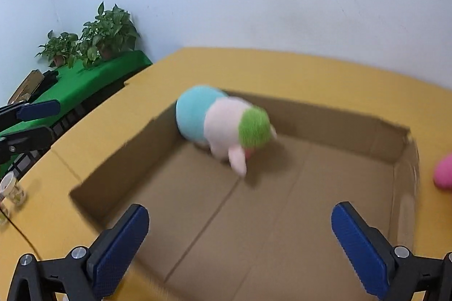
Between the plush toy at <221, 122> and the potted plant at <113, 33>, which one is actually smaller?
the plush toy
Does sliding the box at <249, 251> across to the potted plant bring it closer to the camera or take it farther from the camera?
farther
Would getting the plush toy to the potted plant involve moving it closer to the camera or farther from the camera?
farther
To get to the plush toy, must the potted plant move right or left in the picture?
right
To reach the box at <249, 251>, which vertical direction in the picture must the potted plant travel?
down
